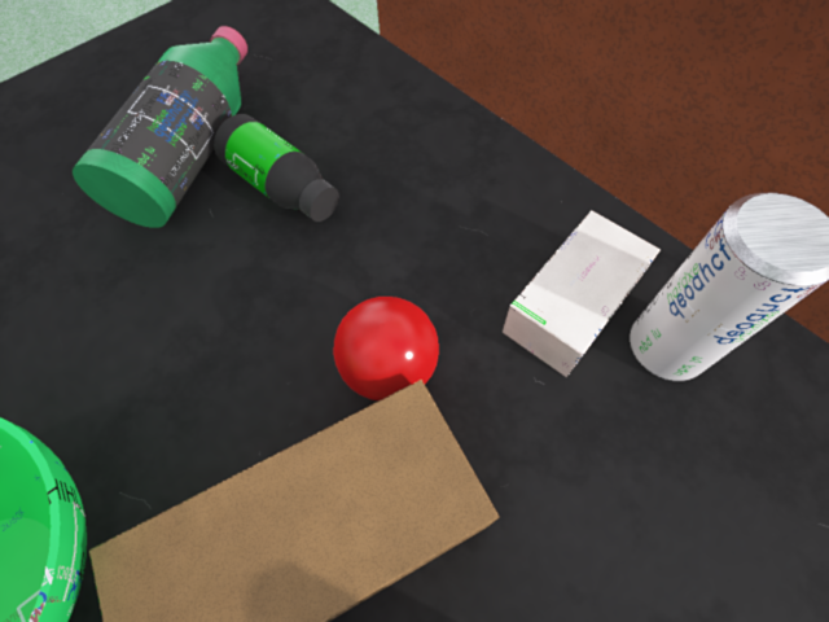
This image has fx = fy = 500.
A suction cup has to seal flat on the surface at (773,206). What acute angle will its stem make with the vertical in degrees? 0°.
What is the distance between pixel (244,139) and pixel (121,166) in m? 0.090 meters.
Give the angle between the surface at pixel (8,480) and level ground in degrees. 48°.
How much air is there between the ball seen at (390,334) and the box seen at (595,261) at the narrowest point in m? 0.051 meters.
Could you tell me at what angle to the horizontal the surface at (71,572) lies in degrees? 77°.
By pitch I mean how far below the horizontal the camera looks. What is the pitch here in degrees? 62°.
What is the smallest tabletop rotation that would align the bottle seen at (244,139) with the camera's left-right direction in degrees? 42°.
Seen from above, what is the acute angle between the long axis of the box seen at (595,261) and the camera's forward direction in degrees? 43°.
